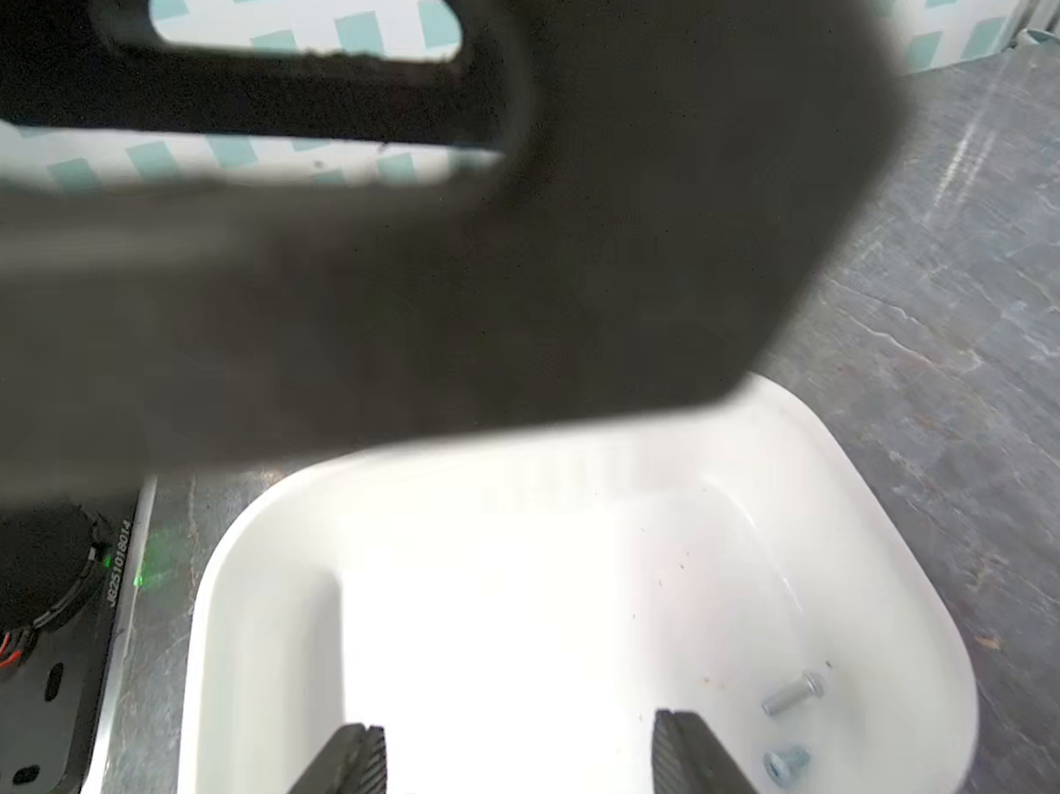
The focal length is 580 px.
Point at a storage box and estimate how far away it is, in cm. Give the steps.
Location: (203, 615)
Opposite edges: (179, 762), (948, 612)
Span in pixels = √((948 - 179)² + (762 - 612)²) = 783 px
Real span ≈ 25.5 cm
Depth = focal length · real span / span in pixels = 580 · 25.5 / 783 = 18.9 cm
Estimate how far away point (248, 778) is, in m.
0.20
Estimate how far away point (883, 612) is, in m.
0.22
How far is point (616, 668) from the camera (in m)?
0.25
